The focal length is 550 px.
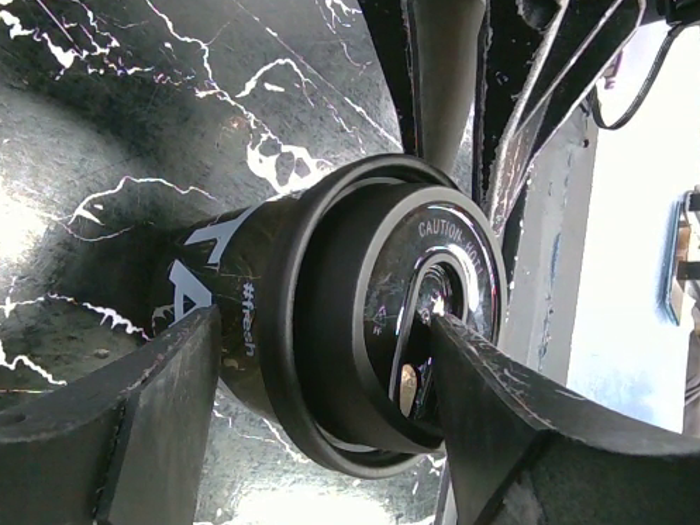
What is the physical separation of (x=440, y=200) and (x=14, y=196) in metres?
0.129

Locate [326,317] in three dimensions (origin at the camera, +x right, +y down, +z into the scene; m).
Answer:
(-0.005, 0.012, 0.124)

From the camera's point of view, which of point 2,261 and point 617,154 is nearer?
point 2,261

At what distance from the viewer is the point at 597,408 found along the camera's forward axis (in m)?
0.086

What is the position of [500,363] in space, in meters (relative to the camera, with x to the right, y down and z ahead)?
(0.029, 0.019, 0.106)

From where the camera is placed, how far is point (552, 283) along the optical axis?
1.490 ft

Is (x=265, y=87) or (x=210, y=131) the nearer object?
(x=210, y=131)

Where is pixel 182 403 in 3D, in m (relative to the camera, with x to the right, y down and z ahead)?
(-0.033, 0.027, 0.106)

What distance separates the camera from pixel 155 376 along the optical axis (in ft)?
0.307

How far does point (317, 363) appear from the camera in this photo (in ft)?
0.415

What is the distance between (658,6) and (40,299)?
509 millimetres

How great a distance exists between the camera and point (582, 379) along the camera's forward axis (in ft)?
1.640

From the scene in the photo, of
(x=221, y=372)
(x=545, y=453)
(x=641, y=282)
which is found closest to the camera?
(x=545, y=453)

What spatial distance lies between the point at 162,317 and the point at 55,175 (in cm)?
5.8

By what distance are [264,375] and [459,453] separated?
47 millimetres

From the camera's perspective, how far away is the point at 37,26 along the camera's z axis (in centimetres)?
17.0

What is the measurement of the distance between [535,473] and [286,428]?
6.9 centimetres

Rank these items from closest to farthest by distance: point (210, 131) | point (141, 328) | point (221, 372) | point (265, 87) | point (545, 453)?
point (545, 453) < point (221, 372) < point (141, 328) < point (210, 131) < point (265, 87)

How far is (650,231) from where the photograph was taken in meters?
0.675

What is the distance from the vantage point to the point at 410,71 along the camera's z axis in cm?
14.8

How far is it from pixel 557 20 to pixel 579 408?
0.264 ft

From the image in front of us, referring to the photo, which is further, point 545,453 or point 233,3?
point 233,3

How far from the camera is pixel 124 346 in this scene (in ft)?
0.629
